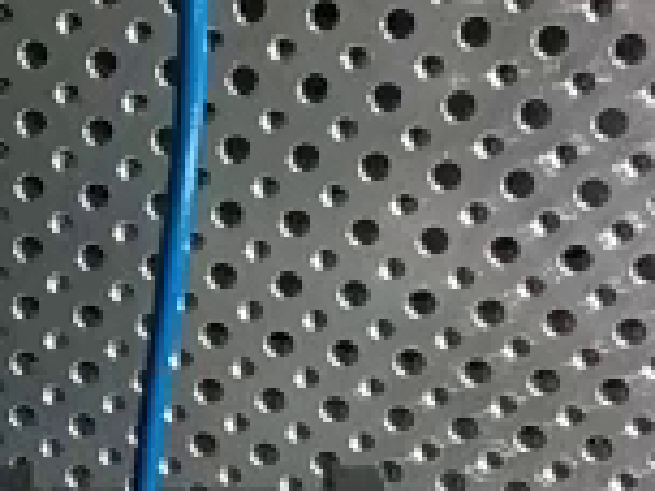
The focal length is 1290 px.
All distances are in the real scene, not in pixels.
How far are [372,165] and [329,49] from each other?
36mm

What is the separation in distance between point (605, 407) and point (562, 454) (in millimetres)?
20

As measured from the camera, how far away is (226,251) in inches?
15.29

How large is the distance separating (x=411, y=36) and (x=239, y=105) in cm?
5.1

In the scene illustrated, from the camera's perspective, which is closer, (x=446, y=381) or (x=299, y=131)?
(x=299, y=131)

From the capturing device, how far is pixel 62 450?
421mm

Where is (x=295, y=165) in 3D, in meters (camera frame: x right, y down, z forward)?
(-0.009, -0.023, 0.378)

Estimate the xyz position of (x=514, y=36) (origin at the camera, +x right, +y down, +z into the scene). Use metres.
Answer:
(0.049, -0.055, 0.362)

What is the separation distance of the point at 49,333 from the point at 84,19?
0.329ft

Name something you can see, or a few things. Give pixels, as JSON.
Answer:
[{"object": "blue cable", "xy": [178, 204]}]

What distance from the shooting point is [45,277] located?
39.4cm

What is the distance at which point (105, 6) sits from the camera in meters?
0.362

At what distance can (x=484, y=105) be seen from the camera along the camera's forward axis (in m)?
0.369

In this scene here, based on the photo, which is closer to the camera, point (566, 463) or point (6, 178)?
point (6, 178)

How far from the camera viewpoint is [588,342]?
1.294 feet

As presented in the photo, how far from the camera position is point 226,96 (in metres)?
0.370

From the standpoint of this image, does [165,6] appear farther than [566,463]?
No

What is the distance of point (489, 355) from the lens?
0.398 metres
